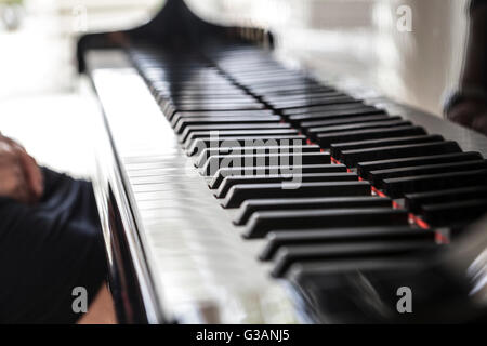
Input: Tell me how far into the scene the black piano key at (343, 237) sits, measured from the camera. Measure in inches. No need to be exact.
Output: Its depth is about 19 inches.
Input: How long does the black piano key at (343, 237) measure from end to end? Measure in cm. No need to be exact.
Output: 8 centimeters.
